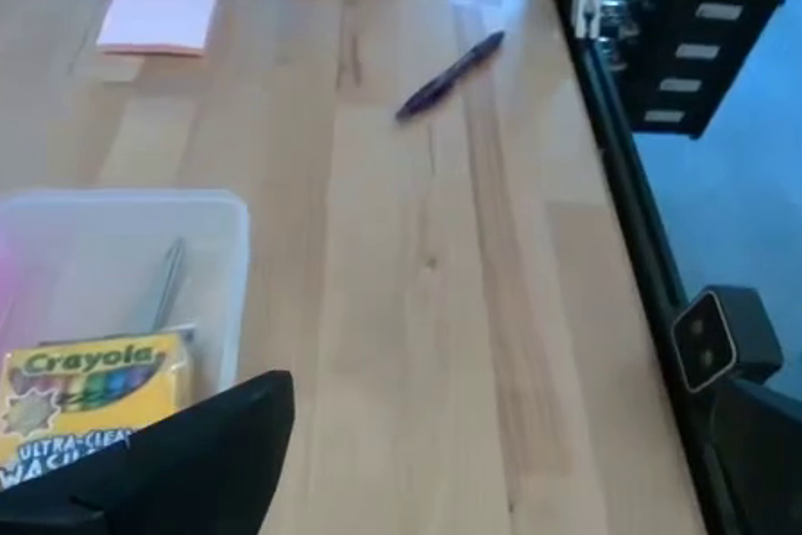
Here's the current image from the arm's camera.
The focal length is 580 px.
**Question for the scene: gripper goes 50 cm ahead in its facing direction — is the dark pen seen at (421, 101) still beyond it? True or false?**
false

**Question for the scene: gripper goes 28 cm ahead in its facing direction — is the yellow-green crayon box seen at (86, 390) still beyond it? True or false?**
false

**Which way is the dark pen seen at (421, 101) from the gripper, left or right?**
left

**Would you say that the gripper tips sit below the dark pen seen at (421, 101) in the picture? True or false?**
true

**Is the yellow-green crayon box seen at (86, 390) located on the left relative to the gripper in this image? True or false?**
true

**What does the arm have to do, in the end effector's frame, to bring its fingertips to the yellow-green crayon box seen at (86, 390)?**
left by 16.4 cm, down by 6.0 cm and forward by 11.7 cm

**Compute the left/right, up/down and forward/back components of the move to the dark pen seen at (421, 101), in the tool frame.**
left by 3.4 cm, up by 5.2 cm and forward by 35.1 cm

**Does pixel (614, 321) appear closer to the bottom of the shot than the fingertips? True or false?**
false

